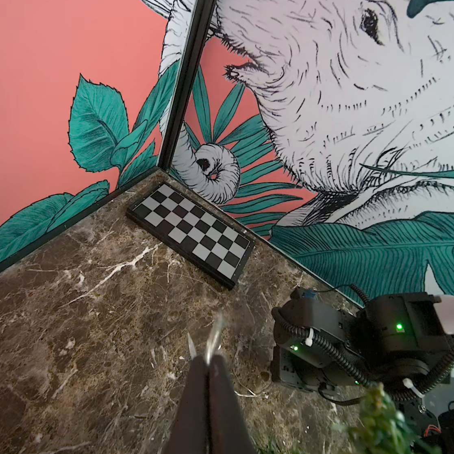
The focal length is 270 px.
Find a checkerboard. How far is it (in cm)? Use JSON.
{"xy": [175, 219], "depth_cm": 63.4}
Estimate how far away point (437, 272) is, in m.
0.611
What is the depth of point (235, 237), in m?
0.660
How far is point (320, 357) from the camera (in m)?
0.324
